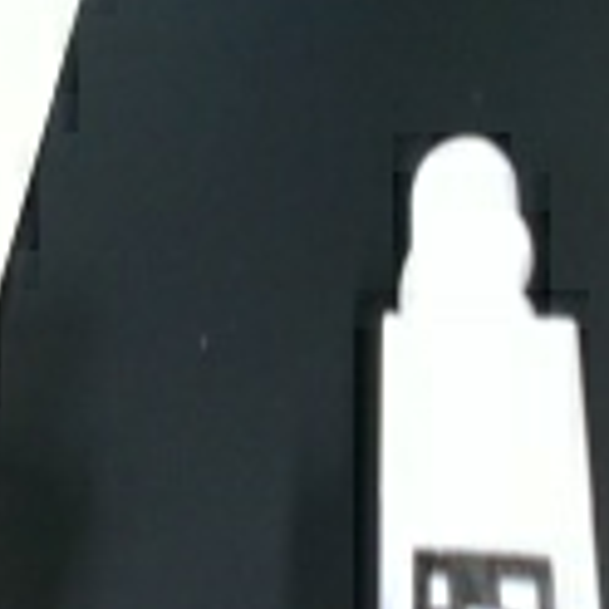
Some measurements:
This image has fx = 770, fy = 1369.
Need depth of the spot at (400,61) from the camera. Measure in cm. Approximately 18.1 centimetres.
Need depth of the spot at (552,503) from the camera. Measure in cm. Approximately 11.3 centimetres.
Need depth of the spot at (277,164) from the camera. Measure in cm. Approximately 17.3 centimetres.
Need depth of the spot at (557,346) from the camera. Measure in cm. Approximately 12.1 centimetres.
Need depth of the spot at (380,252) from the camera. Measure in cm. Approximately 16.4 centimetres.
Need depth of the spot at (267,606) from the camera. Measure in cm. Approximately 14.0 centimetres.
